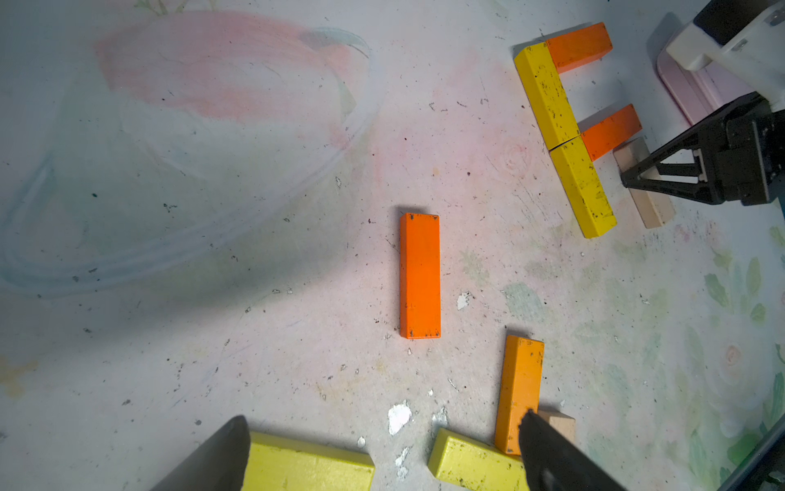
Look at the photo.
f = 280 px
Input: What is the forward (approach-axis) distance from the jaw tips to the orange wooden plank @ <584, 45>?
(A) 147 millimeters
(B) 269 millimeters
Output: B
Input: What is the forward (approach-axis) distance from the jaw tips to the yellow block @ <538, 74>?
(A) 446 millimeters
(B) 234 millimeters
Output: B
Input: What is the forward (approach-axis) distance from the jaw tips to the orange block @ <421, 268>?
(A) 119 millimeters
(B) 235 millimeters
Output: A
Input: What horizontal-and-vertical displacement aligns the gripper with the orange wooden plank @ <584, 45>?
(A) 197 millimeters right, 142 millimeters down
(B) 197 millimeters right, 142 millimeters up
(C) 197 millimeters left, 142 millimeters up
(D) 197 millimeters left, 142 millimeters down
Output: B
Input: Exercise: find the lateral displacement from the fingertips to the yellow block @ <538, 74>.
(A) 141 millimeters right
(B) 141 millimeters left
Output: A
